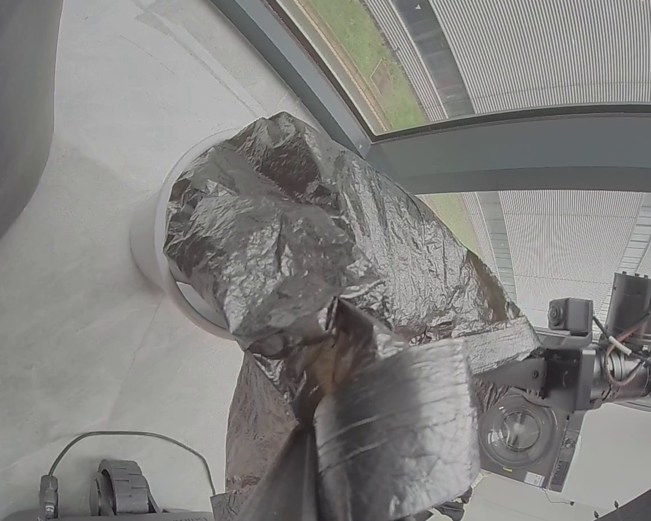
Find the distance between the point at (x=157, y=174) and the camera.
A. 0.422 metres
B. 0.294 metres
A. 0.422 metres
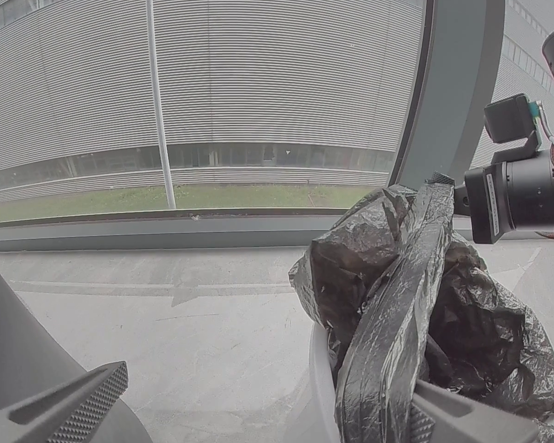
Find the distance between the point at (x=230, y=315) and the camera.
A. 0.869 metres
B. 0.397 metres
B. 0.397 metres
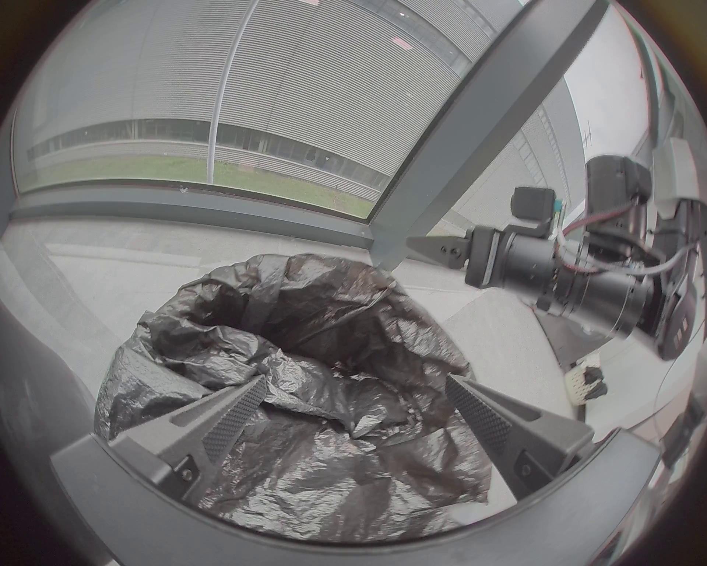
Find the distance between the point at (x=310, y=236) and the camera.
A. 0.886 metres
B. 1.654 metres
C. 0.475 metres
C. 0.475 metres
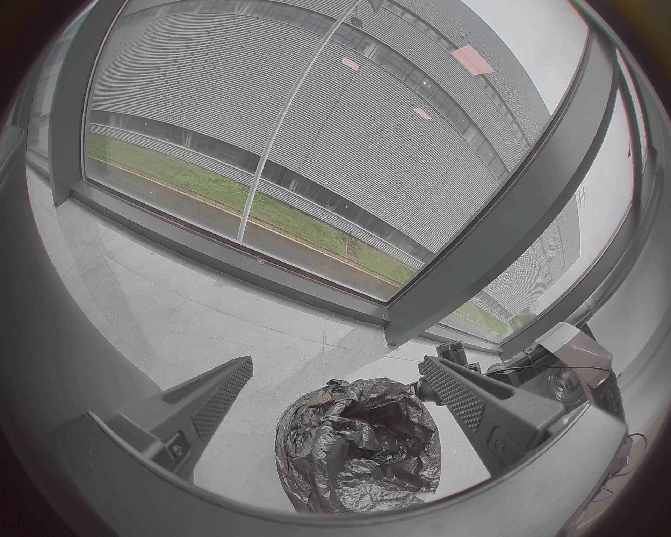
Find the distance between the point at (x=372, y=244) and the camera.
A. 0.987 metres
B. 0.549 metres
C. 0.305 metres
B. 0.549 metres
